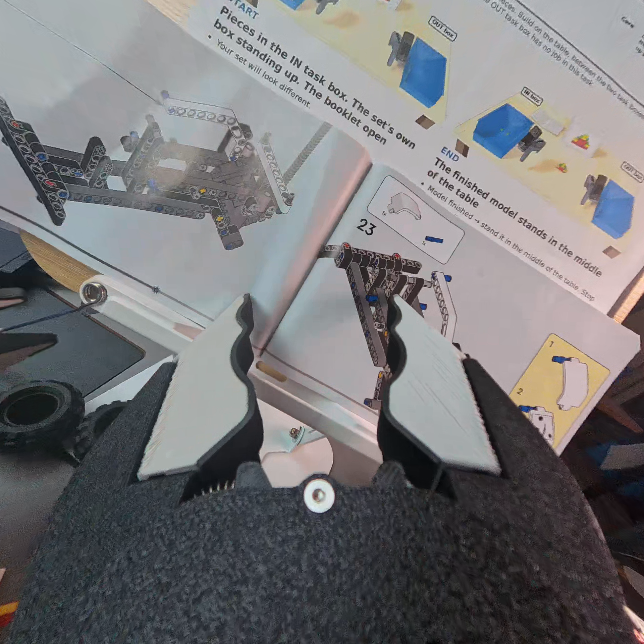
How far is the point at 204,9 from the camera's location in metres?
0.133

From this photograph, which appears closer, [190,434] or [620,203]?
[190,434]

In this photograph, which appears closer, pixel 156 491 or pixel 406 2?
pixel 156 491

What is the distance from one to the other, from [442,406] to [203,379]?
0.070 meters

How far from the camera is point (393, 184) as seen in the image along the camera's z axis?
5.80 inches

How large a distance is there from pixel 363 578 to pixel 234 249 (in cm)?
14.1

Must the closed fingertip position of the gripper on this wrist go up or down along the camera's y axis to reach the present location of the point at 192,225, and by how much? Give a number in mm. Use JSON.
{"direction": "up", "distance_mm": 37}

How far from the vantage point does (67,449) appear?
8.35 inches

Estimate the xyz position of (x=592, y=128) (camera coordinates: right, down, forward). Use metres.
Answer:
(0.150, -0.107, 0.150)

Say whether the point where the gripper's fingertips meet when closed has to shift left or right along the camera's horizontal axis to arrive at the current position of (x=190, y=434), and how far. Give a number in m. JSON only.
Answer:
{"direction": "left", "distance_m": 0.032}

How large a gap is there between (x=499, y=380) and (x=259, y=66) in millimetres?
216

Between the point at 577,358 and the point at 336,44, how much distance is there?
22.0 centimetres

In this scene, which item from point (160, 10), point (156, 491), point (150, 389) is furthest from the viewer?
point (160, 10)

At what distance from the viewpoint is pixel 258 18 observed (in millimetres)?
135

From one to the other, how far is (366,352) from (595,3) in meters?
0.225

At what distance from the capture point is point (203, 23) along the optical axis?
5.28 inches

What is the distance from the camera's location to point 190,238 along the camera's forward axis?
0.144 m

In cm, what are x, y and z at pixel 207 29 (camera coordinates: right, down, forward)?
(-5.7, -14.6, 13.4)

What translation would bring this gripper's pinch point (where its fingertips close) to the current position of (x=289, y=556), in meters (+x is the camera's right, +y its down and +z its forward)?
(-0.005, 0.053, -0.109)

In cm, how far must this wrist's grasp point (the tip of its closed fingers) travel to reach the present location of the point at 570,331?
14.8

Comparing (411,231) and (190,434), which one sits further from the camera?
(411,231)

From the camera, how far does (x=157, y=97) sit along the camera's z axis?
136 millimetres

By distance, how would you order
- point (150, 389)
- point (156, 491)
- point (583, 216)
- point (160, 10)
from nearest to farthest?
1. point (156, 491)
2. point (150, 389)
3. point (160, 10)
4. point (583, 216)

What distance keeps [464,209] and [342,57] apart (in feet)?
0.332

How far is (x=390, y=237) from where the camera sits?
0.491 feet

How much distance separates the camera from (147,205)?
0.141 metres

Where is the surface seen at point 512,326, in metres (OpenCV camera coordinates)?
(0.111, 0.003, 0.158)
